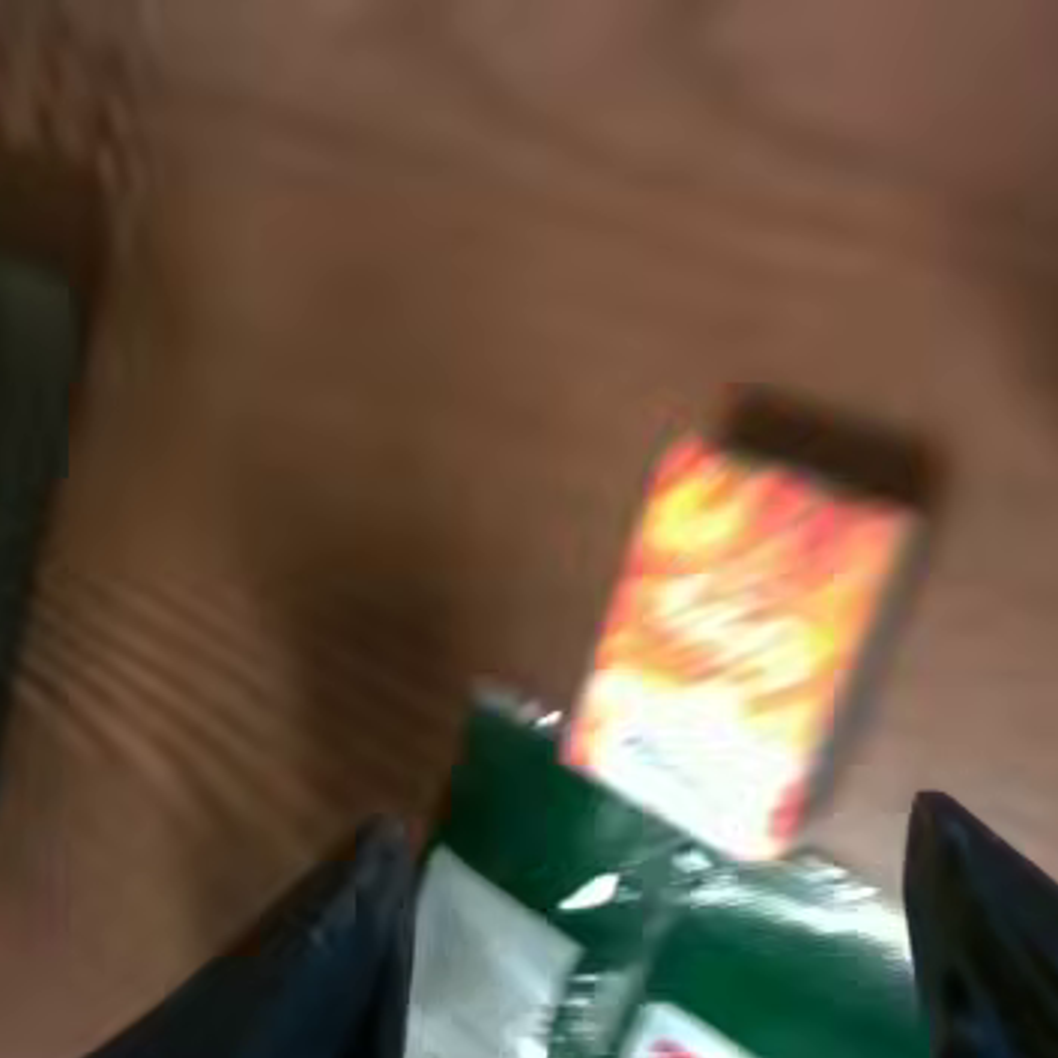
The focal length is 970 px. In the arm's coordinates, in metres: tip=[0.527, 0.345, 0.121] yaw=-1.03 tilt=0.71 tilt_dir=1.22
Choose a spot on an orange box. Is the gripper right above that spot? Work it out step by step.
Orange box: pixel (766, 551)
Where the gripper would land: (919, 755)
Error right in the picture ≈ -0.025 m
Error up in the picture ≈ 0.043 m
Picture right, in the arm's axes = (cos(yaw), sin(yaw)) = (cos(-1.03), sin(-1.03)) = (0.515, -0.857)
Picture up, in the arm's axes = (-sin(yaw), cos(yaw)) = (0.857, 0.515)
Move = error right × picture right + error up × picture up = -0.025 × (0.515, -0.857) + 0.043 × (0.857, 0.515) = (0.024, 0.044) m
Goal = tip + move = (0.527, 0.345) + (0.024, 0.044) = (0.551, 0.389) m
Length of the move = √(0.024² + 0.044²) = 0.050 m
Lined up (within 0.02 m)? 0.050 ≥ 0.02, so no
